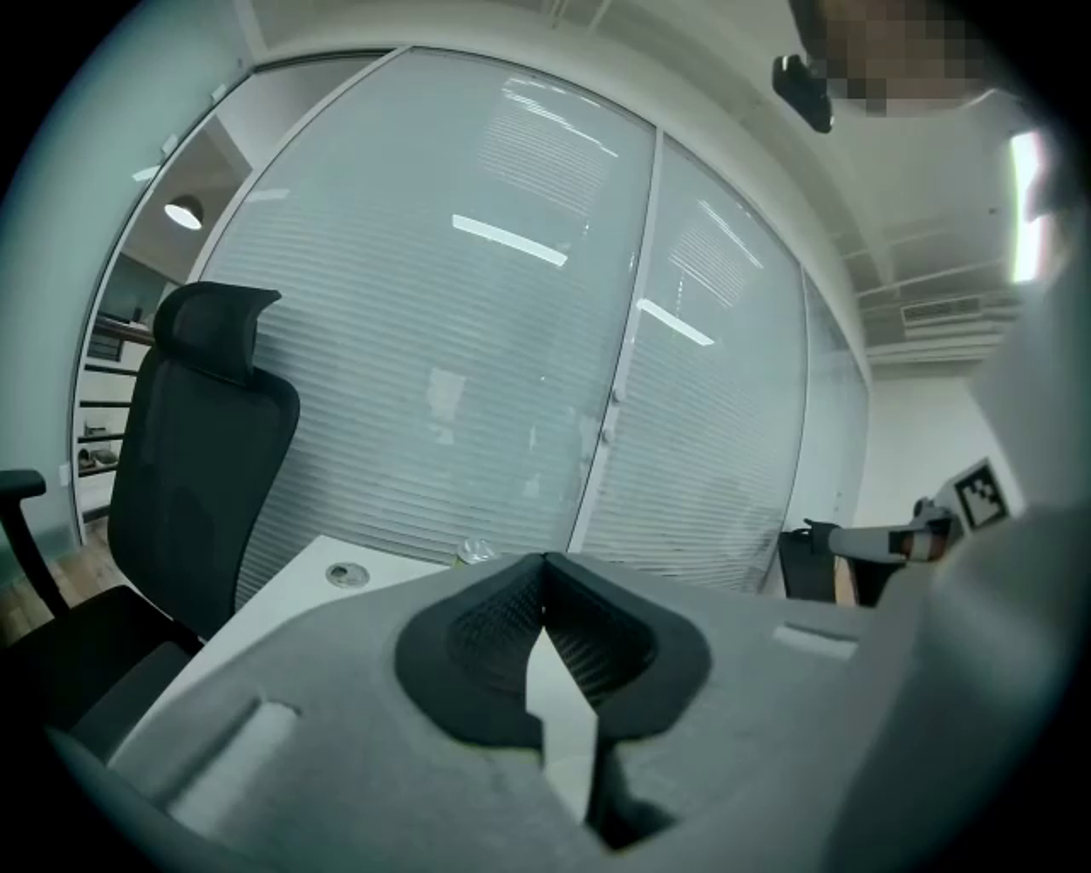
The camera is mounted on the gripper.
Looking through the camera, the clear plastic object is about 30.8 centimetres away.
